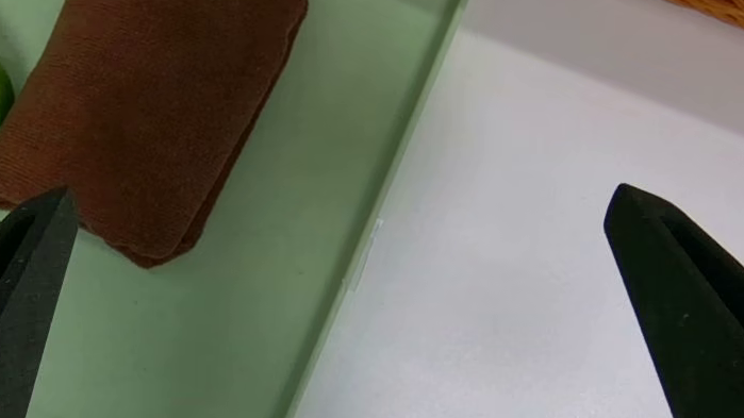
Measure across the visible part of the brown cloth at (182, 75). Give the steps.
Physical size ≈ 7.7 cm
Edges: (58, 18), (259, 111)
Size in pixels = √((259 - 58)² + (111 - 18)²) = 221 px
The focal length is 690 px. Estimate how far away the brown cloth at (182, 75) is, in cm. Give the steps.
Depth = focal length · physical size / size in pixels = 690 · 7.7 / 221 = 24.0 cm
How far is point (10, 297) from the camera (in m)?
0.090
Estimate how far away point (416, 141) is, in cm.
27.9
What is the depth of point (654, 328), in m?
0.102
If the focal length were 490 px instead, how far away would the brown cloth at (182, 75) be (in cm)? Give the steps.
Depth = focal length · physical size / size in pixels = 490 · 7.7 / 221 = 17.1 cm
